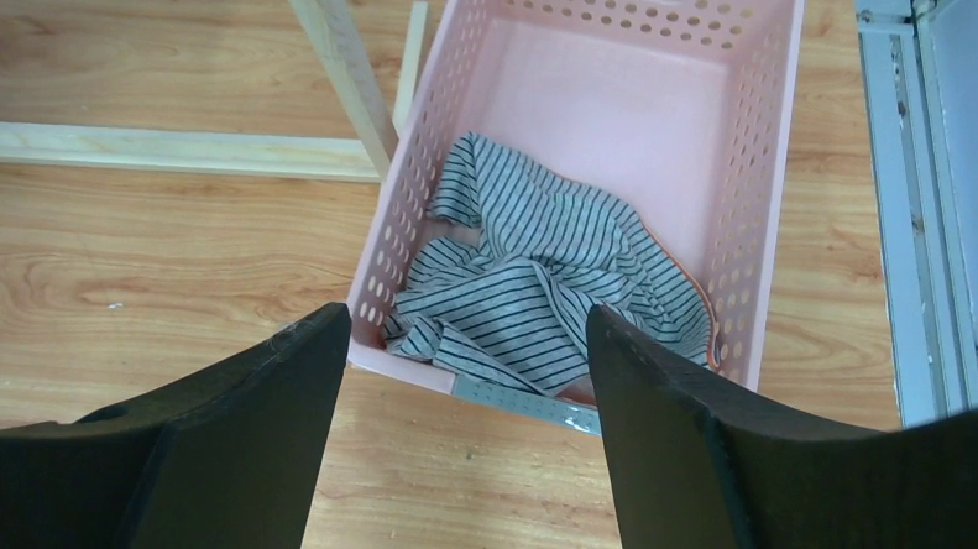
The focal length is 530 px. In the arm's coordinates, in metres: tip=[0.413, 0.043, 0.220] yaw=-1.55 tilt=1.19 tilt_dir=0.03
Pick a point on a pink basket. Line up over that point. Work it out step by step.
Pink basket: at (629, 84)
Going straight down, the gripper lands at: (481, 362)
Offset right in the picture ≈ 0.106 m
Offset up in the picture ≈ 0.214 m
Picture right, in the arm's axes = (cos(yaw), sin(yaw)) = (cos(-1.55), sin(-1.55)) = (0.021, -1.000)
Picture up, in the arm's axes = (-sin(yaw), cos(yaw)) = (1.000, 0.021)
Move = offset right · picture right + offset up · picture up = 0.106 · (0.021, -1.000) + 0.214 · (1.000, 0.021) = (0.216, -0.102) m
New position = tip + move = (0.413, 0.043) + (0.216, -0.102) = (0.629, -0.059) m
Length of the move = √(0.216² + (-0.102)²) = 0.239 m
Lined up before the move (within 0.02 m)? 0.239 ≥ 0.02, so no
